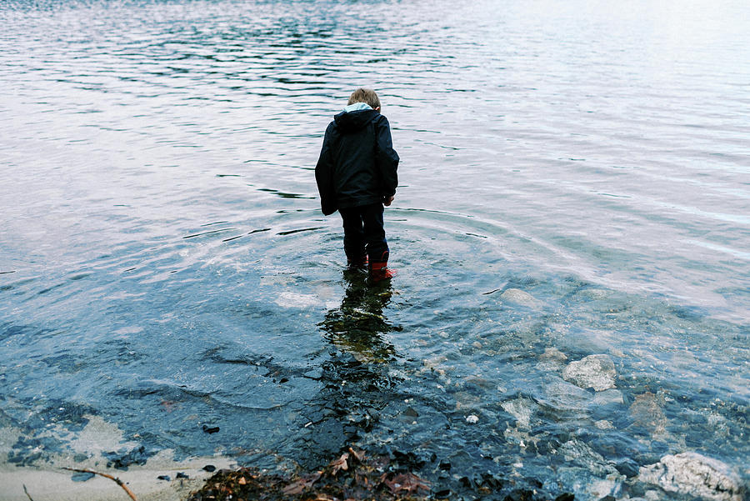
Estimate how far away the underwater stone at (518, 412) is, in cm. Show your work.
Opposite edges: (500, 406), (537, 406)
Real size ≈ 34.4 cm
Apparent size = 537 − 500 = 37 px
Focal length ≈ 590 px
Depth = focal length × real size / apparent size = 590 × 34.4 / 37 = 548.5 cm
